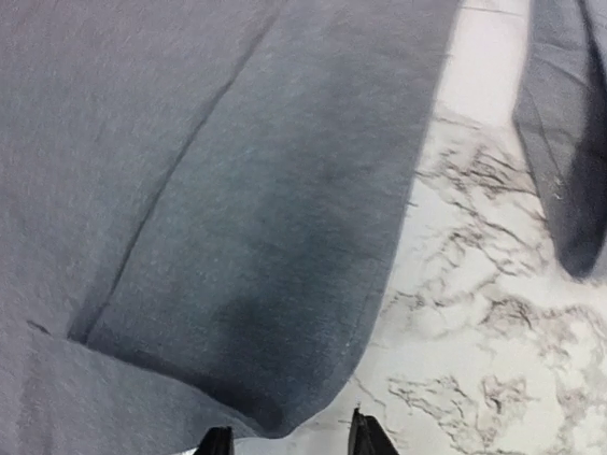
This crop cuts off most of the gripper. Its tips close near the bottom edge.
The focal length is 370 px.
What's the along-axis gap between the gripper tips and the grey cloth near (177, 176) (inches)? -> The axial distance from the jaws to the grey cloth near (177, 176) is 2.7 in.
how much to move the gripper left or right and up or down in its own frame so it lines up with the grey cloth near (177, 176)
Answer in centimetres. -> To center the grey cloth near (177, 176) on the tool axis, the gripper moves 3.7 cm to the left and 5.6 cm up.
